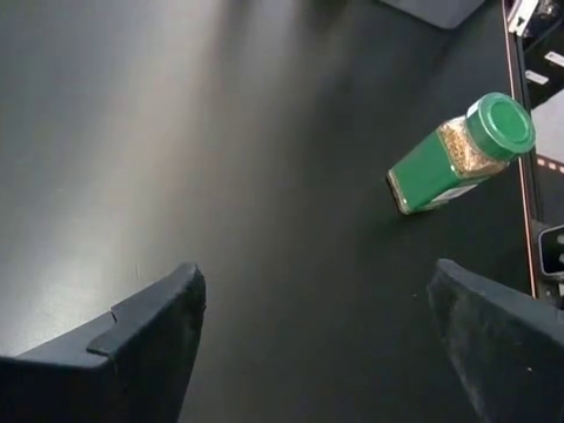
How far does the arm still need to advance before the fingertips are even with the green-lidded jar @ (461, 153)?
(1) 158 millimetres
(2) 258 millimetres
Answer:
(1)
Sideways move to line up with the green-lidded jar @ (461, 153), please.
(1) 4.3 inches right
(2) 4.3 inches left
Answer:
(1)
